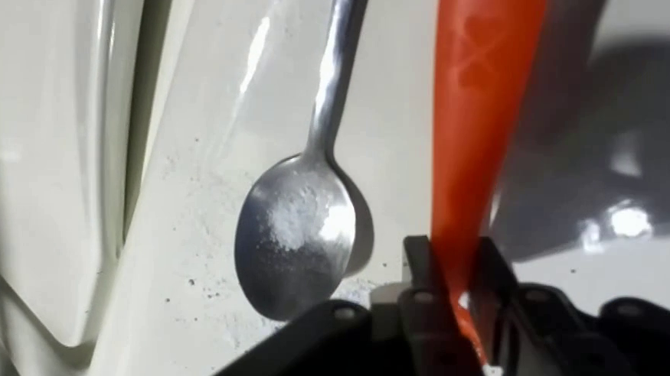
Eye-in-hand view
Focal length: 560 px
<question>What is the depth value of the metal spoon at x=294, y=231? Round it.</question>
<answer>19 cm</answer>
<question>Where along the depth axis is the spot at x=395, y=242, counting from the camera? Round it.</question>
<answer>19 cm</answer>
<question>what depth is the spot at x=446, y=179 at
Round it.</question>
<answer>13 cm</answer>
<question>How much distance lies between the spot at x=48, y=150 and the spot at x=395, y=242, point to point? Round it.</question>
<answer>17 cm</answer>
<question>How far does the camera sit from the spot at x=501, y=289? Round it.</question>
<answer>13 cm</answer>
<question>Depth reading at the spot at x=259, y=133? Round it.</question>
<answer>18 cm</answer>
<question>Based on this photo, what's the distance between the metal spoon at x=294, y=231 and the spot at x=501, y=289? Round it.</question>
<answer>8 cm</answer>
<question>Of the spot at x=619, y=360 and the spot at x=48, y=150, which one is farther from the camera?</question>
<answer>the spot at x=48, y=150</answer>
